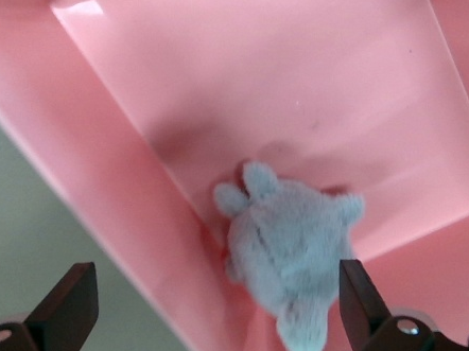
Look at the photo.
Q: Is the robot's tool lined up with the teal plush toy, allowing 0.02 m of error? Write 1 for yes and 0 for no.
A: 0
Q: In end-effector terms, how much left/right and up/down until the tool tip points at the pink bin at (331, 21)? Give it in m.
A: 0.068 right / 0.110 up
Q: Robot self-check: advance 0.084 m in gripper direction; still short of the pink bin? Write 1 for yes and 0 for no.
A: 1
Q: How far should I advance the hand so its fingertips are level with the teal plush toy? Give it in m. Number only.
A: 0.100
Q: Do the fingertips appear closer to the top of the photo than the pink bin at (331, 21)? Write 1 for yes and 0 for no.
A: 0
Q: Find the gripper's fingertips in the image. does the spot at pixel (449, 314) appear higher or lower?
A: lower
